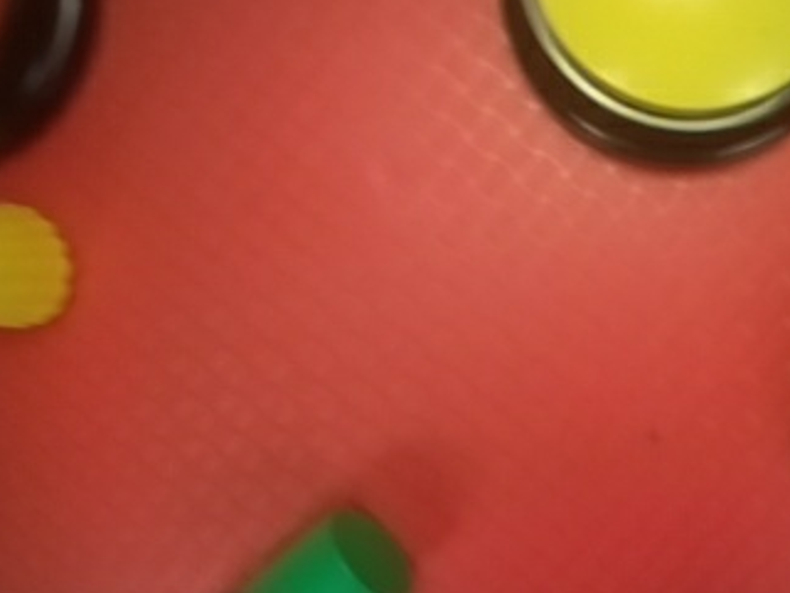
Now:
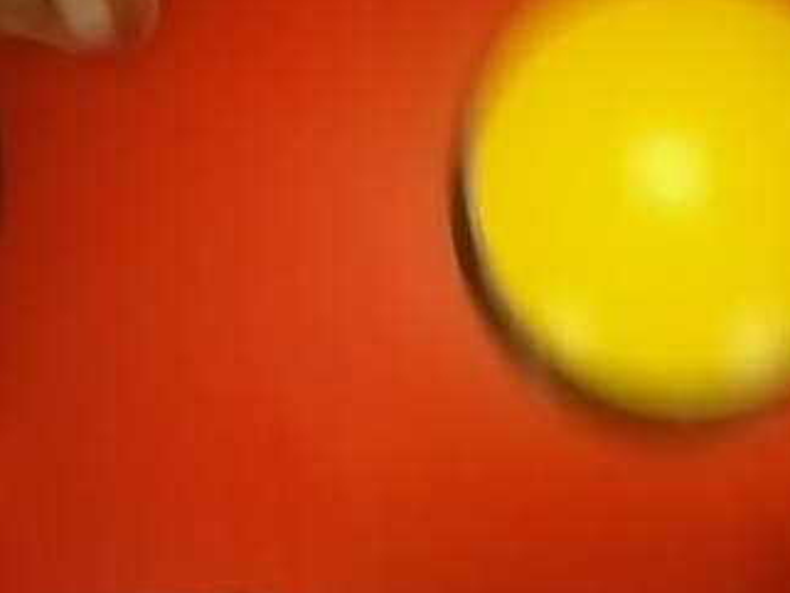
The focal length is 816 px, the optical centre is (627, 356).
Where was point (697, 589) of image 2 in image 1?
[716, 323]
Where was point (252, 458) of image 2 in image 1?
[336, 221]
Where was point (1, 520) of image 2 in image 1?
[115, 285]
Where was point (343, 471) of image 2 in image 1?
[414, 229]
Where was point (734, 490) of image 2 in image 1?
[745, 238]
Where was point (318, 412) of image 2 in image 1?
[392, 178]
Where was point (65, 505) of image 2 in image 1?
[173, 268]
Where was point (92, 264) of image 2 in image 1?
[190, 57]
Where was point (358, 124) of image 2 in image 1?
out of view
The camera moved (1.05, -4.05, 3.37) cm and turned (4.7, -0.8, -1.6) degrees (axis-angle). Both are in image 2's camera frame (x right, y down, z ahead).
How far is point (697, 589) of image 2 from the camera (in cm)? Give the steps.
In image 1: (716, 323)
Lens distortion: small
Without the rotation = (716, 323) rotated by (-4.7, 0.8, 1.6) degrees = (728, 393)
Shift in y = 393 - 589 = -196 px
Pixels from centre = 393 - 356 = 37 px
Depth = (focal length * move down - pixels from centre * move ahead) / shift = (816 * (-4.05) - 37 * 3.37) / (-196) = (-3304.8 - 124.69) / (-196) = -3429.49 / (-196) = 17.5 cm
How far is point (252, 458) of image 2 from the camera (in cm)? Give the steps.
In image 1: (336, 221)
Lens distortion: small
Without the rotation = (336, 221) rotated by (-4.7, 0.8, 1.6) degrees = (355, 282)
Shift in y = 282 - 458 = -176 px
Pixels from centre = 282 - 356 = -74 px
Depth = (focal length * move down - pixels from centre * move ahead) / shift = (816 * (-4.05) - (-74) * 3.37) / (-176) = (-3304.8 - (-249.38)) / (-176) = -3055.42 / (-176) = 17.4 cm
